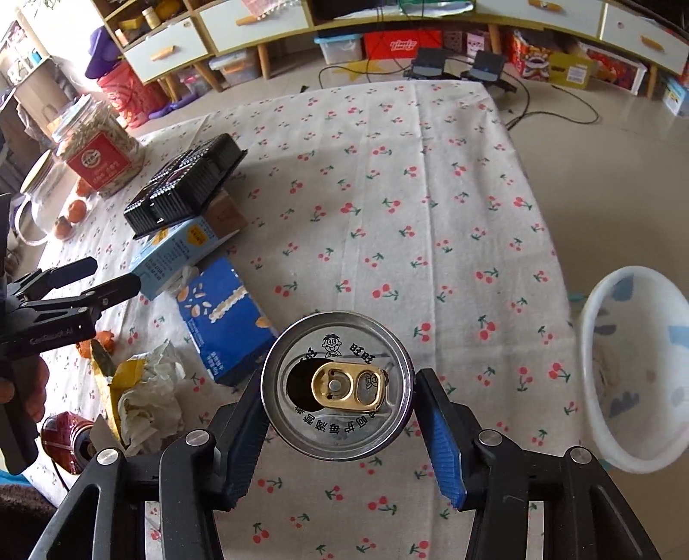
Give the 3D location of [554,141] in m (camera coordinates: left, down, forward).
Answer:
(-0.579, -0.408, 0.663)

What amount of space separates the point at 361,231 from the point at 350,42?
1.05 metres

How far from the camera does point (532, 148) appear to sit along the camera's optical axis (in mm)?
665

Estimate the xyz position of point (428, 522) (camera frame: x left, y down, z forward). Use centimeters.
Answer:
(-5.4, 15.0, 15.8)

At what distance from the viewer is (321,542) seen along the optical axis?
16.4 cm

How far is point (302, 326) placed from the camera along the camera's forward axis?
110mm

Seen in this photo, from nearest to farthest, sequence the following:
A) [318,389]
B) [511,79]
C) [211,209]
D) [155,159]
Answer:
[318,389], [211,209], [155,159], [511,79]

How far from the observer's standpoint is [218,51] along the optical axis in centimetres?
86.0

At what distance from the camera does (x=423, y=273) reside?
0.23 meters

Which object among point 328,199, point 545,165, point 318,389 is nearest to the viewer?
point 318,389

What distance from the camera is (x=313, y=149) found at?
31.0 cm

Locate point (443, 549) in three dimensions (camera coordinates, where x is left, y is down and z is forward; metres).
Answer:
(-0.064, 0.169, 0.147)

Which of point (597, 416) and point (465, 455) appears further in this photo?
point (597, 416)

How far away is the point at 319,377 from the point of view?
0.331 ft

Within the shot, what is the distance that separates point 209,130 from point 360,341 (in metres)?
0.41

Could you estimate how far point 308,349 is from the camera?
10.7 centimetres

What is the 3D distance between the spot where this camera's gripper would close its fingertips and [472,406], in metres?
0.11

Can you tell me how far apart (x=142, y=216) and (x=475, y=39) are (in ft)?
4.00

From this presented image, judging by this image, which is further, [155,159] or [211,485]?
[155,159]

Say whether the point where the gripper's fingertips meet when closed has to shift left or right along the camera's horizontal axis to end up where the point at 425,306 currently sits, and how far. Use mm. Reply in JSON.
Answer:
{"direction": "right", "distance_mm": 56}

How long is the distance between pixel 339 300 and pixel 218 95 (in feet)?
4.17

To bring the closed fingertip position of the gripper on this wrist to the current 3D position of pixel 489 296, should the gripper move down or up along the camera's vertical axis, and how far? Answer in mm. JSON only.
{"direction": "up", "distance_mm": 32}

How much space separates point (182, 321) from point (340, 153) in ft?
0.73

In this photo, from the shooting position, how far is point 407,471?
0.18m

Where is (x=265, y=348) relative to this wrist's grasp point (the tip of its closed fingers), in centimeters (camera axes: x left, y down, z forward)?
(5.7, 0.5, 8.3)

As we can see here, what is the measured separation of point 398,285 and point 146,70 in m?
1.40
